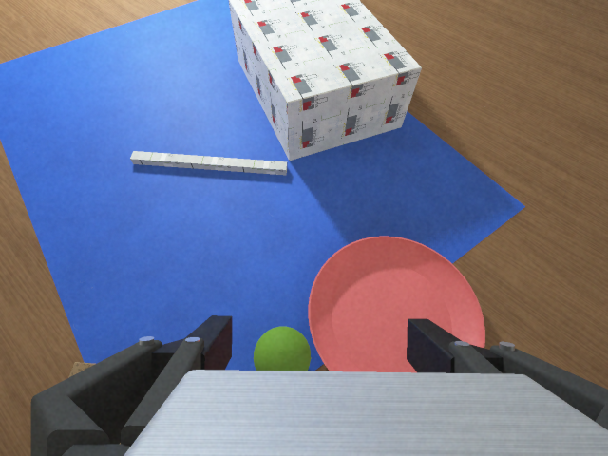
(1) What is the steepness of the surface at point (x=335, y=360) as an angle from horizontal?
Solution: 33°.
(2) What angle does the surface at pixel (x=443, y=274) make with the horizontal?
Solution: 35°.
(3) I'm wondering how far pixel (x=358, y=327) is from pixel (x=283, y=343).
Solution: 3.0in.
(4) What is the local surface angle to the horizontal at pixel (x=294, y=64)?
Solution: 0°.
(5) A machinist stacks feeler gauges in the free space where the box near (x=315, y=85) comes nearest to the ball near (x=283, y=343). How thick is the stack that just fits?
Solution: 7.4in.
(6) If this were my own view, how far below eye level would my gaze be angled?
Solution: 60°.
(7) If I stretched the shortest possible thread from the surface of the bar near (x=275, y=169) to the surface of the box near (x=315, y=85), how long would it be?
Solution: 0.3in.
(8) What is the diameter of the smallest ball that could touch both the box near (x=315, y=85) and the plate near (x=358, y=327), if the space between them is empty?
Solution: 4.9in.
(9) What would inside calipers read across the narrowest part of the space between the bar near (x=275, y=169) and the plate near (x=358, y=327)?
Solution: 4.3in.
